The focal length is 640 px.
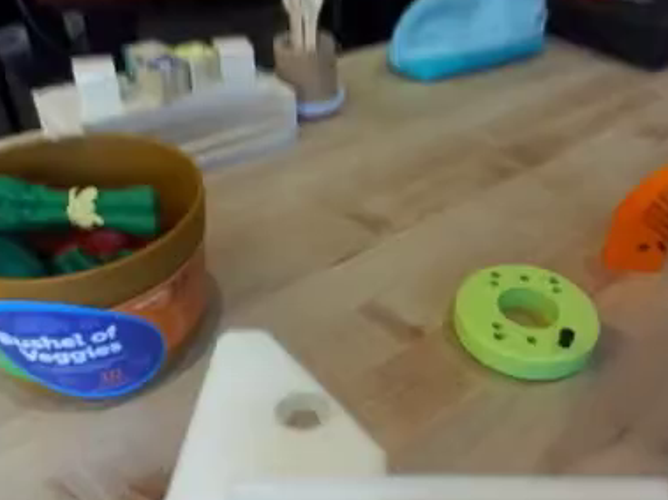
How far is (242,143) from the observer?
0.57 m

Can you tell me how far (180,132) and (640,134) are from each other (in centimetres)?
44.1

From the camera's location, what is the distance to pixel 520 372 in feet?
1.19

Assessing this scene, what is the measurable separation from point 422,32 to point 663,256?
380mm

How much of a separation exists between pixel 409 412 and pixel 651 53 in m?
0.61

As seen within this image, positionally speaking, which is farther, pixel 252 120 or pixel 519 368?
pixel 252 120

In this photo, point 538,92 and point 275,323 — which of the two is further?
point 538,92

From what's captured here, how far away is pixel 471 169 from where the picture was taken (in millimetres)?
559

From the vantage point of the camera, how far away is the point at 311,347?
38.7 centimetres

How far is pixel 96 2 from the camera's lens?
1384 millimetres

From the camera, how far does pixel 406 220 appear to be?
49.5cm

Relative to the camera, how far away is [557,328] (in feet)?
1.23

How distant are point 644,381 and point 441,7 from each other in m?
0.47

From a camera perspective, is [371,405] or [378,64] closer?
[371,405]

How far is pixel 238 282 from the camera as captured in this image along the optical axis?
0.43 metres

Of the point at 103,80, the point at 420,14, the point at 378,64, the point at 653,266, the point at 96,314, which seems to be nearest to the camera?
the point at 96,314

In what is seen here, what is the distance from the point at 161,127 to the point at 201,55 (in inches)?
2.81

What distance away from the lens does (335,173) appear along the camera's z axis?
0.55m

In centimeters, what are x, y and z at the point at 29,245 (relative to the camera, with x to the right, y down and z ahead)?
(-16.4, -0.2, 36.1)

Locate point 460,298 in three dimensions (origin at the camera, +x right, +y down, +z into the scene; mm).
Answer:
(80, 30, 397)

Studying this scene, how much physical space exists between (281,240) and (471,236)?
142 millimetres

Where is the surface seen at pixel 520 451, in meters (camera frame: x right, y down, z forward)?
(0.098, 0.106, 0.328)

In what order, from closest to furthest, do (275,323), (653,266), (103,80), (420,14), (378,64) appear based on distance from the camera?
(275,323)
(653,266)
(103,80)
(420,14)
(378,64)
